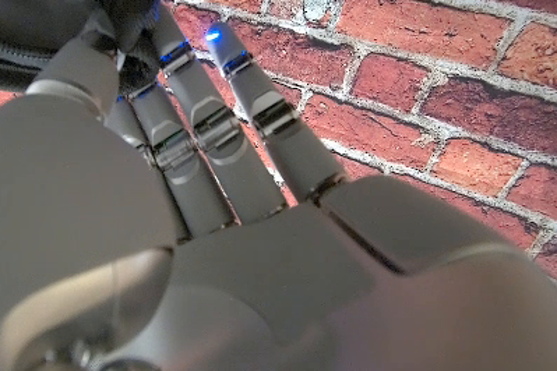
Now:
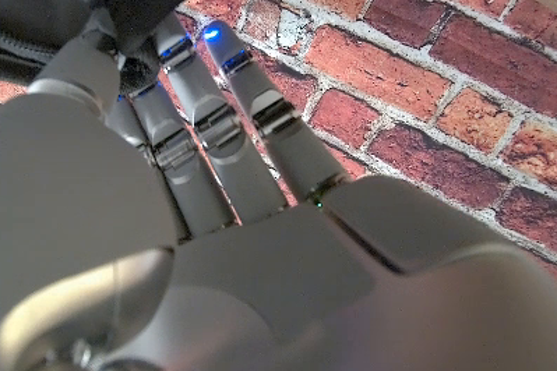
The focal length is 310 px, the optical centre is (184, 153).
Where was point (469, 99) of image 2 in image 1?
[536, 35]
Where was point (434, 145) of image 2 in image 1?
[500, 94]
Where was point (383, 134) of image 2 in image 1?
[435, 92]
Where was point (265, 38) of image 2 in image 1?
[292, 16]
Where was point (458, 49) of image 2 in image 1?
out of view
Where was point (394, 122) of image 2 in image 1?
[447, 76]
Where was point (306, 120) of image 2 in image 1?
[346, 91]
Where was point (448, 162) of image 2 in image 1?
[520, 109]
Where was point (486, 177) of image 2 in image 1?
out of view
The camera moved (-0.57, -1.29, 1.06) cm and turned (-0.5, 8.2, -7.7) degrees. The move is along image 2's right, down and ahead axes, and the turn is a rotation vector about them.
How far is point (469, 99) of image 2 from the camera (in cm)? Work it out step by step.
Match in image 1: (536, 35)
Lens distortion: small, but non-square pixels can throw off triangulation
Depth by eye ~ 41.9 cm
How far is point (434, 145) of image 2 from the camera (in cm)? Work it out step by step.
Match in image 1: (500, 94)
Lens distortion: small, but non-square pixels can throw off triangulation
Depth by eye ~ 43.8 cm
